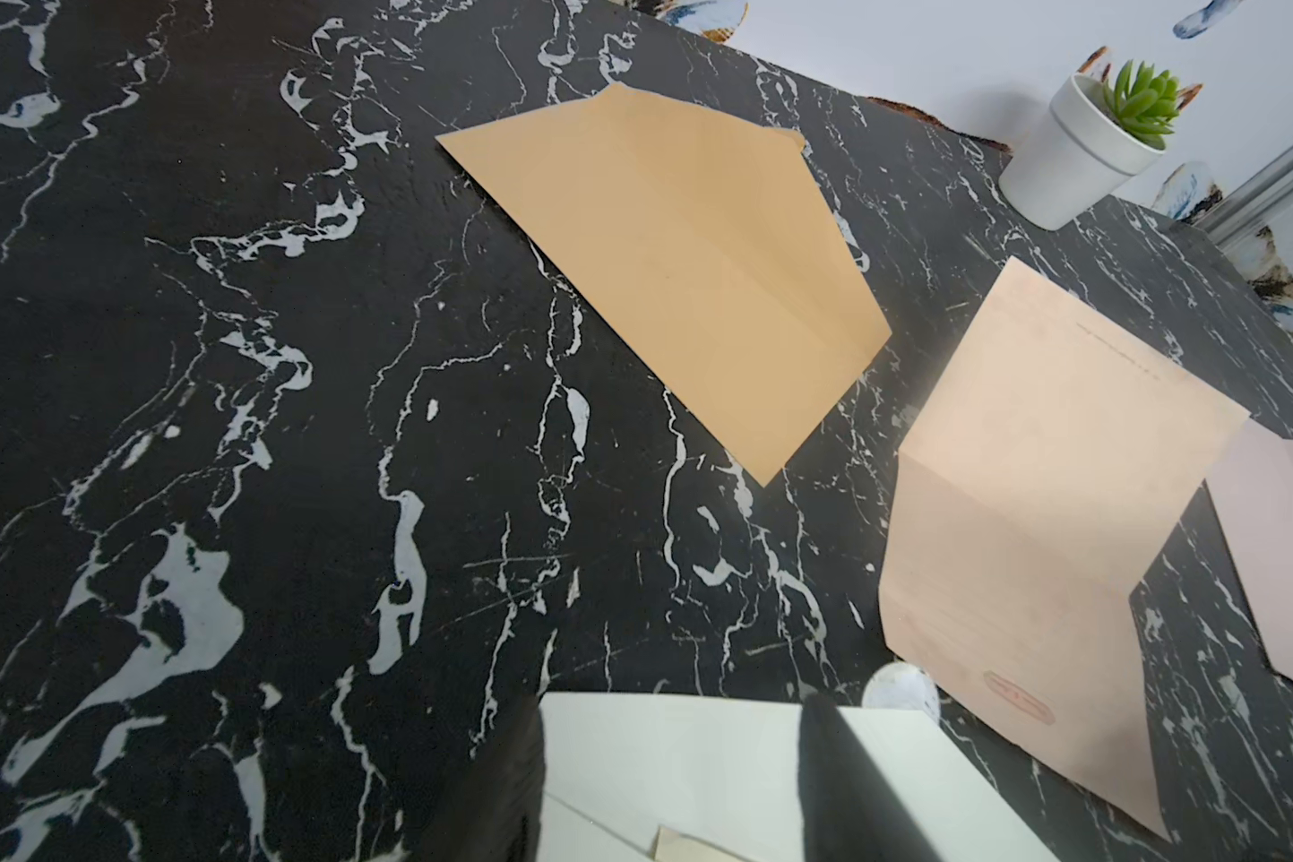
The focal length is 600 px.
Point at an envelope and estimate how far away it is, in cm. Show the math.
Position in the image: (667, 197)
Opposite edges: (582, 99), (850, 386)
Apparent span = √((850 − 582)² + (386 − 99)²) = 393 px
Actual span ≈ 21.5 cm
Distance from the camera = focal length × actual span / apparent span = 600 × 21.5 / 393 = 32.8 cm
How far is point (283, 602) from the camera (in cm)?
16.9
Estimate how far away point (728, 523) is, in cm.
23.8
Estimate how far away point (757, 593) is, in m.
0.226
